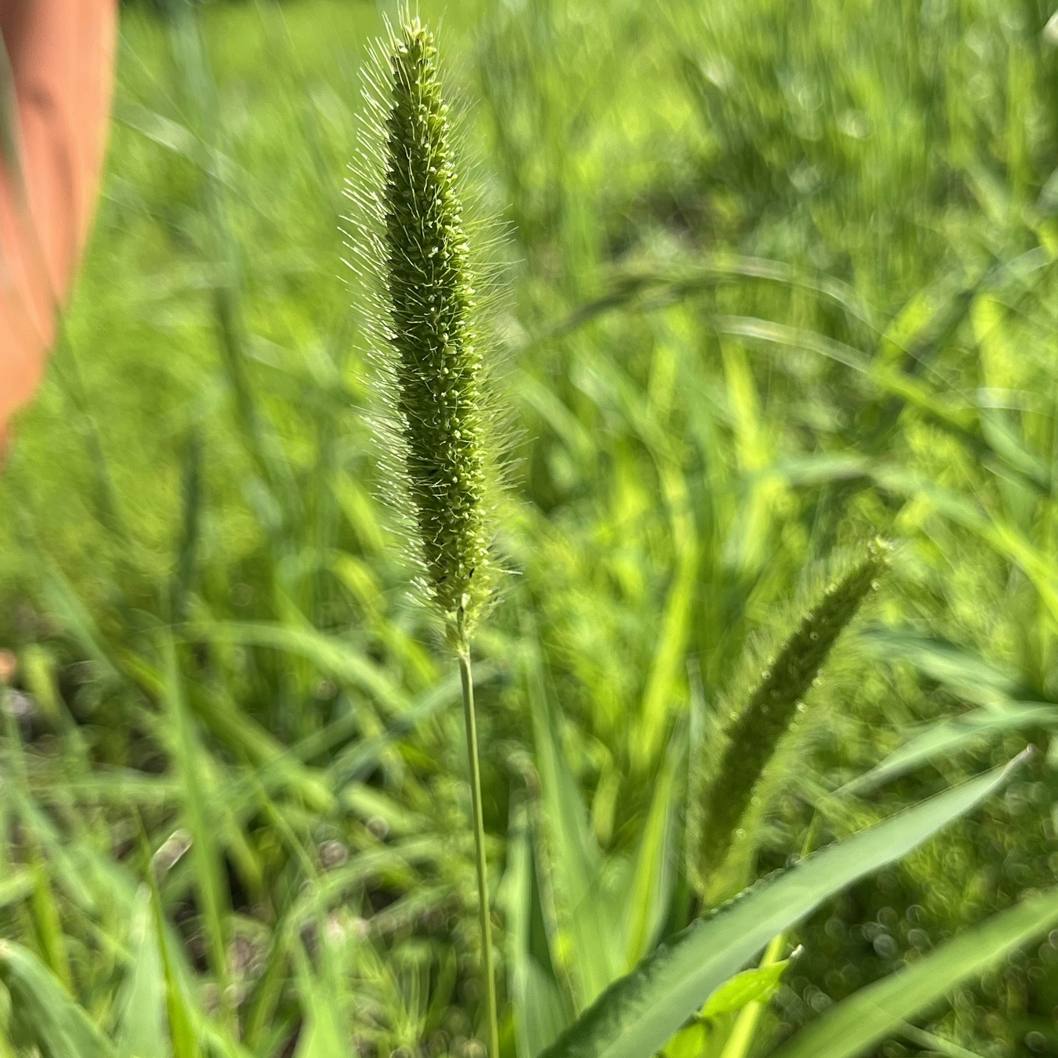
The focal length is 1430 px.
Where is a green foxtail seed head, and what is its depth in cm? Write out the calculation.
Position in the image: (431, 334)
Edge pixels: (406, 24), (462, 639)
Size in pixels = √((462 − 406)² + (639 − 24)²) = 618 px
Real size ≈ 6.0 cm
Distance = focal length × real size ÷ size in pixels = 1430 × 6.0 ÷ 618 = 13.9 cm
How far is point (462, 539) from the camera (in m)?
0.14
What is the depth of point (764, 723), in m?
0.16
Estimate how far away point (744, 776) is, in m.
0.16
